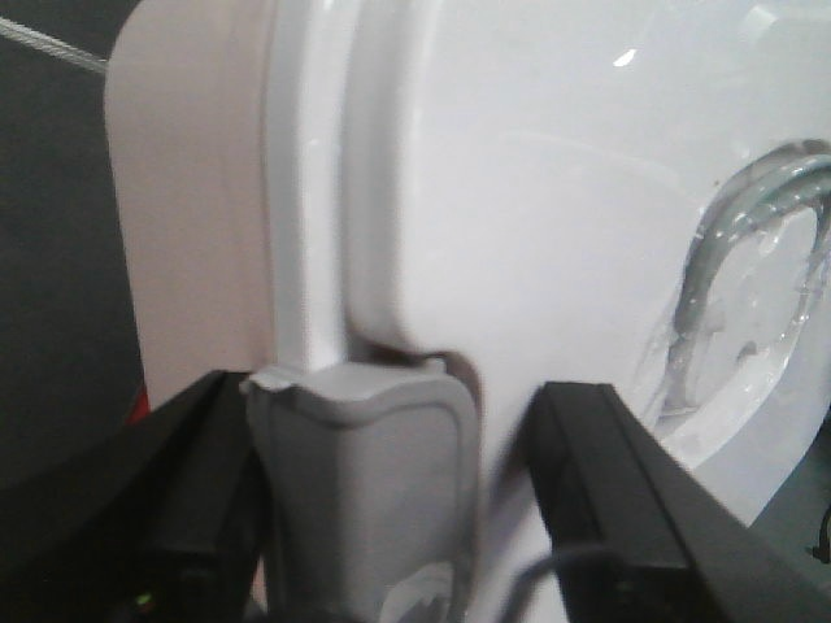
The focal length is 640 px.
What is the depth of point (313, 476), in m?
0.087
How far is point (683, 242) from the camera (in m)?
0.141
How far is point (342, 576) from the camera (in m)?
0.092
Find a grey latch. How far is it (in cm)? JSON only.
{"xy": [364, 480], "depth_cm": 8.5}
